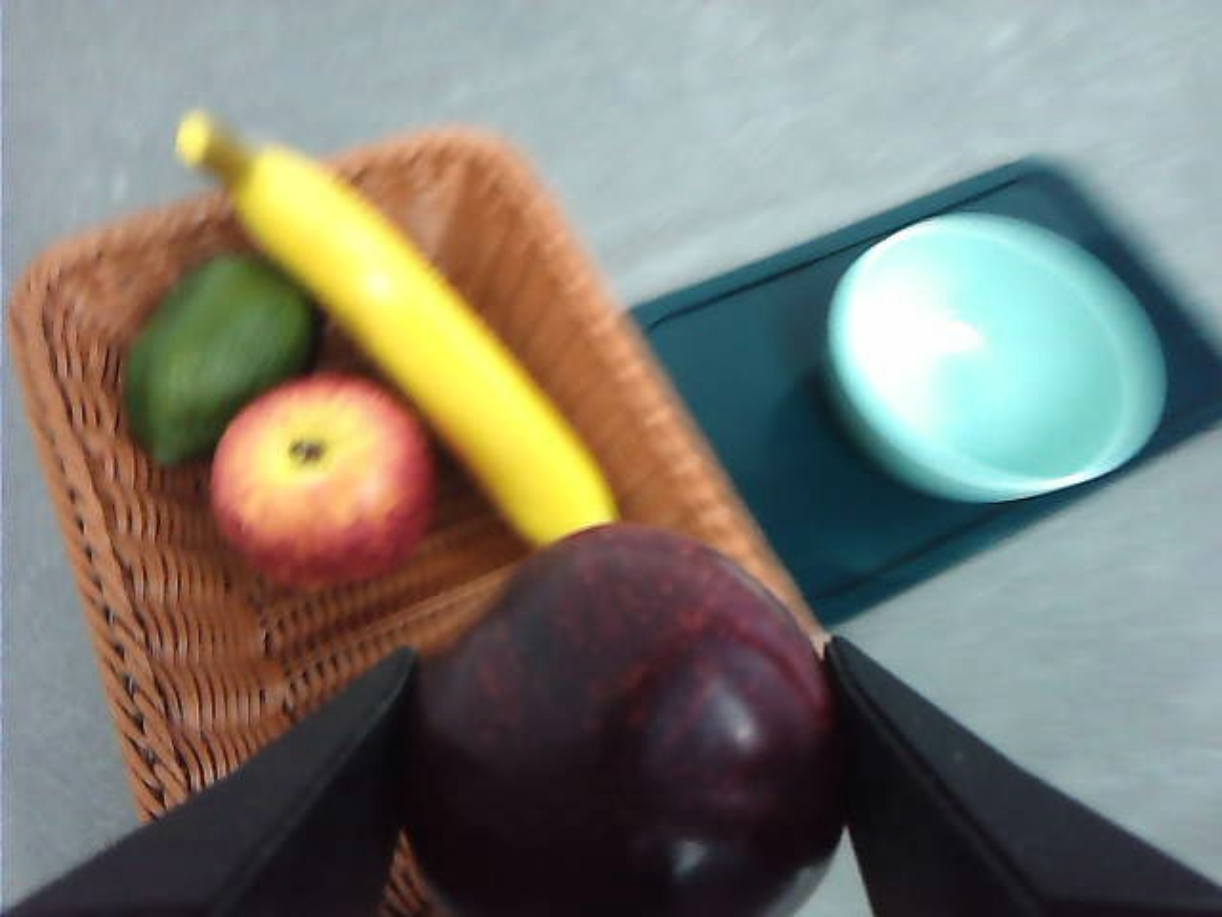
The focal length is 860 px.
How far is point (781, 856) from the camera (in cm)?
9.1
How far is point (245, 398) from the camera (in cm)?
30.1
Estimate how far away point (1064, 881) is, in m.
0.069
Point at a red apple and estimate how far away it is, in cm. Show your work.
Pixel: (323, 476)
Opposite edges: (302, 379), (340, 581)
Apparent size = √((340 − 302)² + (581 − 379)²) = 206 px
Physical size ≈ 6.7 cm
Distance from the camera = focal length × physical size / apparent size = 860 × 6.7 / 206 = 28.0 cm
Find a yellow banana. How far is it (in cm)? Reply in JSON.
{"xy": [411, 325], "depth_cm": 31.0}
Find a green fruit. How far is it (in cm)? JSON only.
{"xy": [212, 346], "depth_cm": 29.7}
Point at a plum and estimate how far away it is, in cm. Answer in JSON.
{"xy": [627, 728], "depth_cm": 8.9}
